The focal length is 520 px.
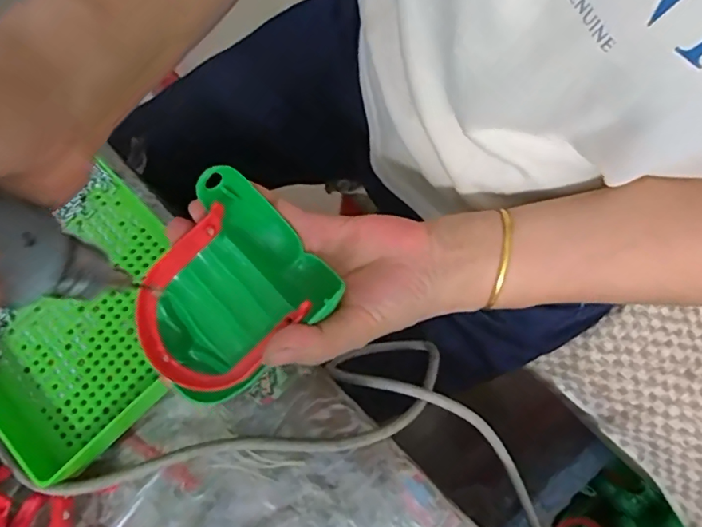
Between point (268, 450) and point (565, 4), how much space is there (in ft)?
0.920

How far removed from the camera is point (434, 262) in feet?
0.967

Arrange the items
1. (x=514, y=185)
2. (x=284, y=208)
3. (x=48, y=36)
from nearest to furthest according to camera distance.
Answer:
(x=48, y=36) → (x=284, y=208) → (x=514, y=185)

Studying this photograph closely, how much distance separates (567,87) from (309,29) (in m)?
0.337

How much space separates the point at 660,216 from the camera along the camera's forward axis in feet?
0.912

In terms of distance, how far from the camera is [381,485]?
316 millimetres

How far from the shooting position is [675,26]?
17.1cm

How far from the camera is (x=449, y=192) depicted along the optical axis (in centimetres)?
35.9

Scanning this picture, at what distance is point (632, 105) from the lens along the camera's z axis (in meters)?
0.204

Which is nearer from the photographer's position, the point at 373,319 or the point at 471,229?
the point at 373,319

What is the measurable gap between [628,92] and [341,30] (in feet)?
1.137

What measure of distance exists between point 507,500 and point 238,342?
44.1 cm

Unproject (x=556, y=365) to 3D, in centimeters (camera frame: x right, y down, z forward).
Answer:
(20.2, 10.0, 51.1)

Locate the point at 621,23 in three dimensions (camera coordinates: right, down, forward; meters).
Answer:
(0.095, -0.084, 0.182)

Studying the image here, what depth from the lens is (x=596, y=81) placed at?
0.669ft

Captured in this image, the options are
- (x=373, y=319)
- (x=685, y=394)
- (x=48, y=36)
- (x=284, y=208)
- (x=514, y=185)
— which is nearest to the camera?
(x=48, y=36)

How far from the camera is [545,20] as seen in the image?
207 millimetres

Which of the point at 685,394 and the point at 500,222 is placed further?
the point at 685,394

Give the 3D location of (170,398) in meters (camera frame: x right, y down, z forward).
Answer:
(-0.117, 0.087, 0.336)

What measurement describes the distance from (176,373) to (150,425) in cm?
9.4

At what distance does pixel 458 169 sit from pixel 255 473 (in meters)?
0.230

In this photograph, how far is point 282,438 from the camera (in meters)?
0.324

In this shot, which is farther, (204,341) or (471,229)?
(471,229)
